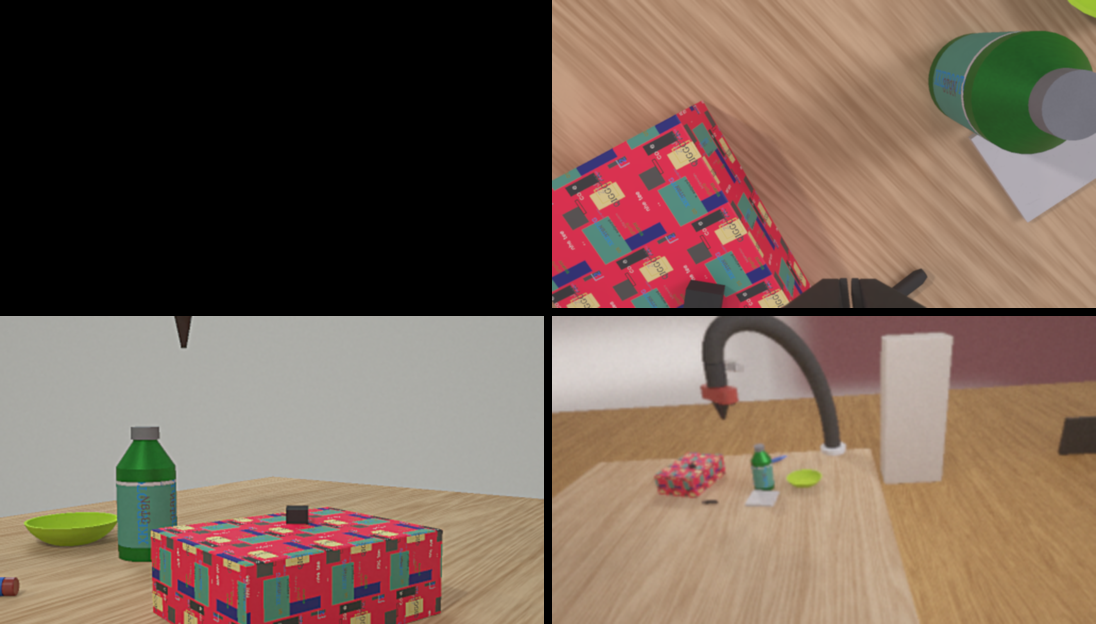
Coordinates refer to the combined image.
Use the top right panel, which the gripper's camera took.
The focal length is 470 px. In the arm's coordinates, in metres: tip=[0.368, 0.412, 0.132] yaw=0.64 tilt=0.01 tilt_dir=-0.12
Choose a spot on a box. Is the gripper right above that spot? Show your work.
Box: at (667, 225)
Spot straight below the gripper: (829, 137)
Gap right in the picture ≈ -0.100 m
Gap up in the picture ≈ -0.041 m
Picture right, in the arm's axes = (cos(yaw), sin(yaw)) = (cos(0.64), sin(0.64)) = (0.802, 0.597)
Picture up, in the arm's axes = (-sin(yaw), cos(yaw)) = (-0.597, 0.802)
Move = gap right × picture right + gap up × picture up = -0.100 × (0.802, 0.597) + (-0.041) × (-0.597, 0.802) = (-0.056, -0.093) m
Goal = tip + move = (0.368, 0.412) + (-0.056, -0.093) = (0.312, 0.319) m
Distance to move = √((-0.056)² + (-0.093)²) = 0.109 m
Lined up (within 0.02 m)? 0.109 ≥ 0.02, so no
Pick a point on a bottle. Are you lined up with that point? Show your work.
Bottle: at (1016, 89)
Spot straight below the gripper: (829, 137)
Gap right in the picture ≈ 0.083 m
Gap up in the picture ≈ 0.046 m
Picture right, in the arm's axes = (cos(yaw), sin(yaw)) = (cos(0.64), sin(0.64)) = (0.802, 0.597)
Picture up, in the arm's axes = (-sin(yaw), cos(yaw)) = (-0.597, 0.802)
Move = gap right × picture right + gap up × picture up = 0.083 × (0.802, 0.597) + 0.046 × (-0.597, 0.802) = (0.039, 0.086) m
Goal = tip + move = (0.368, 0.412) + (0.039, 0.086) = (0.407, 0.498) m
Distance to move = √(0.039² + 0.086²) = 0.094 m
Lined up (within 0.02 m)? 0.094 ≥ 0.02, so no
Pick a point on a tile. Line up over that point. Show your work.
Tile: at (1040, 172)
Spot straight below the gripper: (829, 137)
Gap right in the picture ≈ 0.153 m
Gap up in the picture ≈ -0.025 m
Picture right, in the arm's axes = (cos(yaw), sin(yaw)) = (cos(0.64), sin(0.64)) = (0.802, 0.597)
Picture up, in the arm's axes = (-sin(yaw), cos(yaw)) = (-0.597, 0.802)
Move = gap right × picture right + gap up × picture up = 0.153 × (0.802, 0.597) + (-0.025) × (-0.597, 0.802) = (0.138, 0.071) m
Goal = tip + move = (0.368, 0.412) + (0.138, 0.071) = (0.506, 0.483) m
Distance to move = √(0.138² + 0.071²) = 0.155 m
Lined up already (within 0.02 m)? 0.155 ≥ 0.02, so no
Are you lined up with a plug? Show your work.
Plug: at (912, 282)
Spot straight below the gripper: (829, 137)
Gap right in the picture ≈ 0.063 m
Gap up in the picture ≈ -0.110 m
Picture right, in the arm's axes = (cos(yaw), sin(yaw)) = (cos(0.64), sin(0.64)) = (0.802, 0.597)
Picture up, in the arm's axes = (-sin(yaw), cos(yaw)) = (-0.597, 0.802)
Move = gap right × picture right + gap up × picture up = 0.063 × (0.802, 0.597) + (-0.110) × (-0.597, 0.802) = (0.116, -0.051) m
Goal = tip + move = (0.368, 0.412) + (0.116, -0.051) = (0.484, 0.361) m
Distance to move = √(0.116² + (-0.051)²) = 0.127 m
Lined up (within 0.02 m)? 0.127 ≥ 0.02, so no
